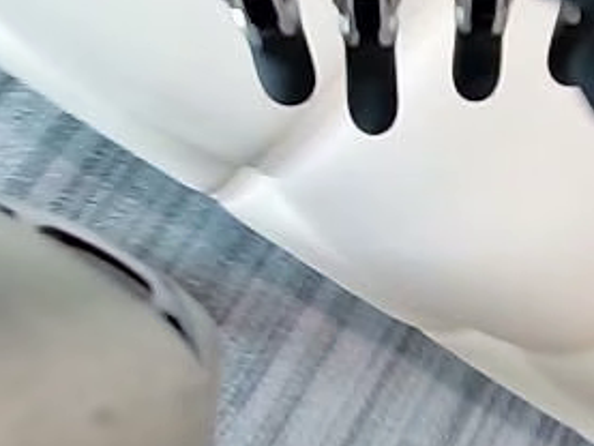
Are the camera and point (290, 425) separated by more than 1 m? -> no
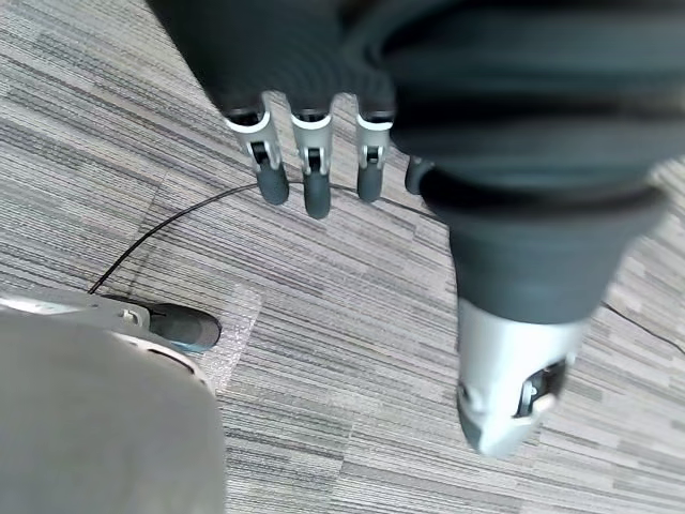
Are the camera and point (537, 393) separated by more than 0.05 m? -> yes
